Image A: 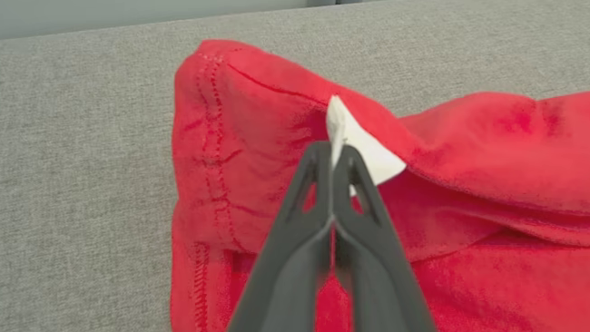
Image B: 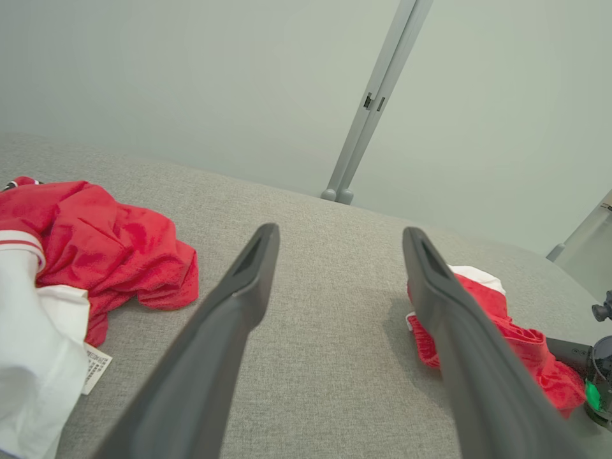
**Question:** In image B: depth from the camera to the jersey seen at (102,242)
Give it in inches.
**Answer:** 8.3

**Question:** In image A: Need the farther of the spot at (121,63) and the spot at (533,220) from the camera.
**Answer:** spot at (121,63)

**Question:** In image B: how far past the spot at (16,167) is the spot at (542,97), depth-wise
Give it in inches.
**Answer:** 15.2

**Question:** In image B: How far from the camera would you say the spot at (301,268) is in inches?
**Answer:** 12.5

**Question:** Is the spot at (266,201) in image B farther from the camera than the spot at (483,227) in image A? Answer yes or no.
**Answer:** Yes.

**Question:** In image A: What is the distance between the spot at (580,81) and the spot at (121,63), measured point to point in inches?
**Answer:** 11.1

